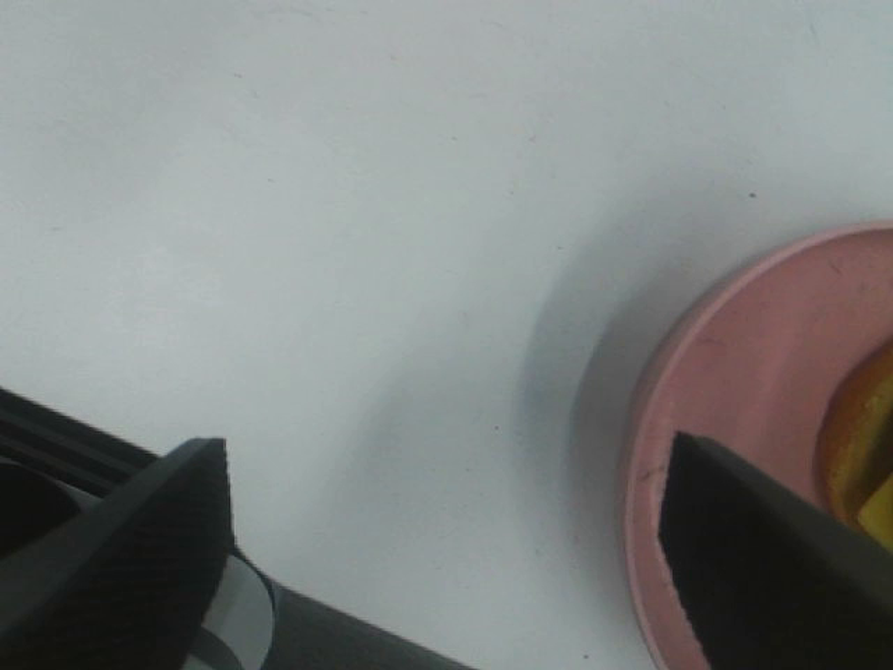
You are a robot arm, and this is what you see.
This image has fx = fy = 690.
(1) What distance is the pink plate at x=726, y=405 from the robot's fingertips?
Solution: 185 mm.
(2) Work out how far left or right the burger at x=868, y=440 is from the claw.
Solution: 150 mm to the right.
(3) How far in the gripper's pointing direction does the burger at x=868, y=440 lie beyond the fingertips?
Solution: 109 mm.
